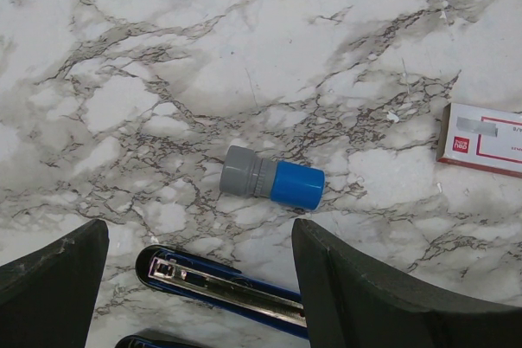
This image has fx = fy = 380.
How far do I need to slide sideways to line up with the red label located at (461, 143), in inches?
Should be 6.6 inches right.

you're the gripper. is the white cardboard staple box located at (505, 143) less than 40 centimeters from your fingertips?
yes

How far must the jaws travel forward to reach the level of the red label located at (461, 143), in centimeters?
9.2 centimeters or so.

